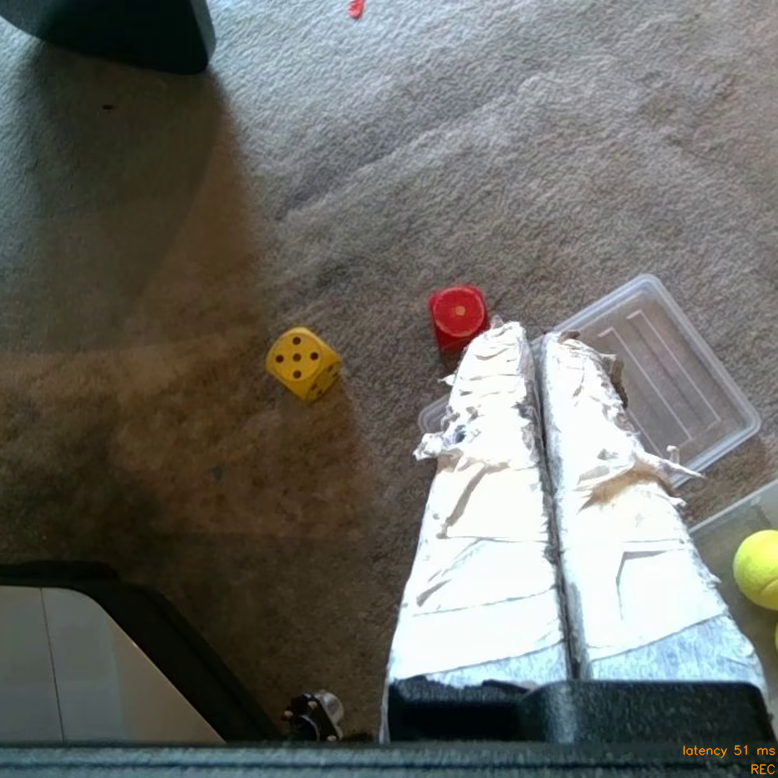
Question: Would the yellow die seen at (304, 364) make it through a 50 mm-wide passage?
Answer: No

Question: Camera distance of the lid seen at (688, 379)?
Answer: 657 mm

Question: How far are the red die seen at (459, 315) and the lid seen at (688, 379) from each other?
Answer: 224 mm

